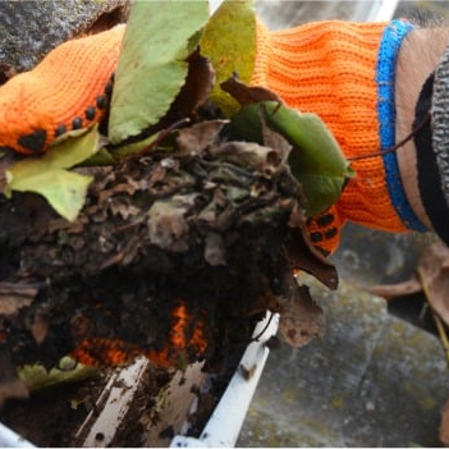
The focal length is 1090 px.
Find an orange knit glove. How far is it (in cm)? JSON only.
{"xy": [279, 67], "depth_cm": 48.5}
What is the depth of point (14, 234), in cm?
41.0
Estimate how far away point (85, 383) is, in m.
0.497
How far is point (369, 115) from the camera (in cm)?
46.8
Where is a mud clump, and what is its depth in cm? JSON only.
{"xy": [97, 264], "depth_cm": 39.9}
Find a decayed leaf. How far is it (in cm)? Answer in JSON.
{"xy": [305, 151], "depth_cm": 42.7}
